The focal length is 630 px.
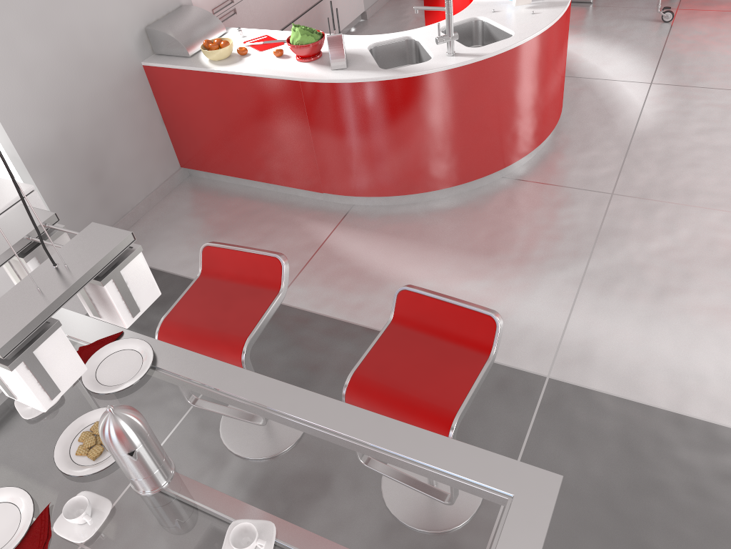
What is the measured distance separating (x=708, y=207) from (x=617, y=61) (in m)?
2.02

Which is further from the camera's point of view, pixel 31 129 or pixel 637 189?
pixel 637 189

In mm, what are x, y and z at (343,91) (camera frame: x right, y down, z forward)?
(-122, -1019, 3536)

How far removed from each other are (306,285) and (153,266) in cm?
103

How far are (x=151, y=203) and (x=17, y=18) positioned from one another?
55.7 inches

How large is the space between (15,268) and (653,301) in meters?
2.87

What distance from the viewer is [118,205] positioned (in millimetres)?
4145

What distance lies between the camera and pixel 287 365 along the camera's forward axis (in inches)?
124

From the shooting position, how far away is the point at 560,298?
3256mm

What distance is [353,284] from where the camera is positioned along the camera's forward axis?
11.6 ft

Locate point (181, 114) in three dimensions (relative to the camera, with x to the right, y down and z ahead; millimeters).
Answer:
(-1225, -1063, 4219)

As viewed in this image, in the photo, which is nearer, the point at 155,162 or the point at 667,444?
the point at 667,444

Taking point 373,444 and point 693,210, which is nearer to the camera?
point 373,444

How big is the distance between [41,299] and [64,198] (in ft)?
10.1

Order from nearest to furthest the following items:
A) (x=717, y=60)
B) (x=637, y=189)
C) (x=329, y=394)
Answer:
(x=329, y=394), (x=637, y=189), (x=717, y=60)

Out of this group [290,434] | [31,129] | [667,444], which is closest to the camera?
[290,434]

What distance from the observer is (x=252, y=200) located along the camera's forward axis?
431 centimetres

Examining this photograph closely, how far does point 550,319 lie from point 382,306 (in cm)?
86

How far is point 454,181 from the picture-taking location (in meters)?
3.94

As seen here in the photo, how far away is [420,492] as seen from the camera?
148cm

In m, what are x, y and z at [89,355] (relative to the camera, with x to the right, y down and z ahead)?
(-0.85, 0.25, 1.95)

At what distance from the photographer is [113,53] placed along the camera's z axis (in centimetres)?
386

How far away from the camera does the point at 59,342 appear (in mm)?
1041
